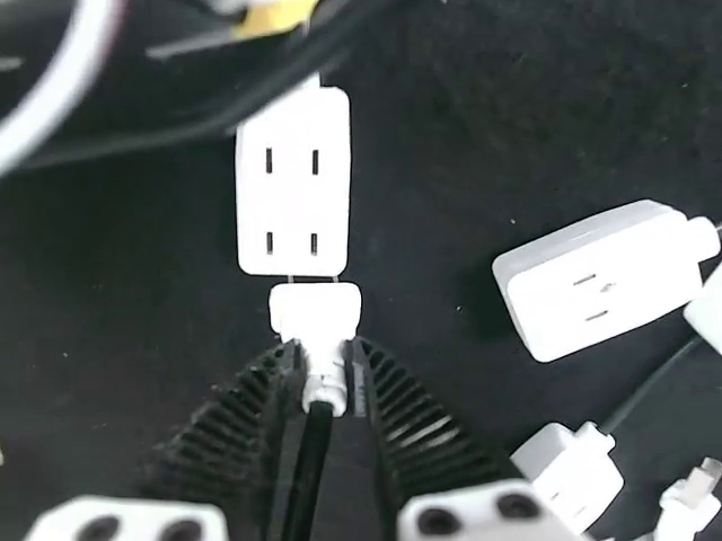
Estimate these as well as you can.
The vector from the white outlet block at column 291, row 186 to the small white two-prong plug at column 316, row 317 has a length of 1.4 inches.
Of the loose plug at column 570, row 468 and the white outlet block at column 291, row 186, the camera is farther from the loose plug.
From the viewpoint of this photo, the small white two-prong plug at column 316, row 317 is 5.2 inches away.
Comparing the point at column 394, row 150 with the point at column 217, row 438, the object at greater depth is the point at column 394, row 150.
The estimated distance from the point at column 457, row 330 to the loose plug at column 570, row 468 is 2.5 inches.
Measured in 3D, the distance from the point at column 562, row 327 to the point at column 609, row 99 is 2.4 inches.
